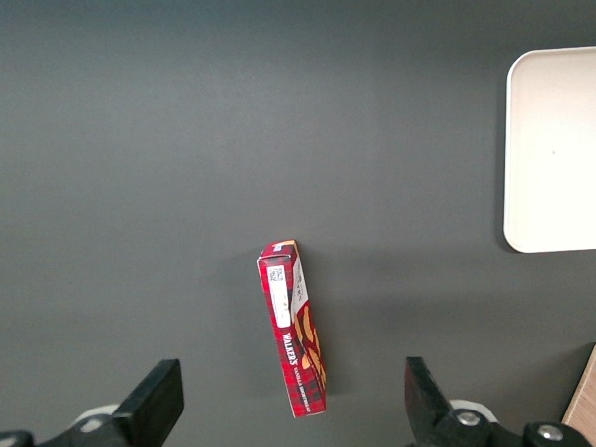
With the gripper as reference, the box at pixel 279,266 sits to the left.
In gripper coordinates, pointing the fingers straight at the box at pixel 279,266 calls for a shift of 1 inch left and 1 inch down.
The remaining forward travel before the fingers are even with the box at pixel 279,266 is 11 inches.
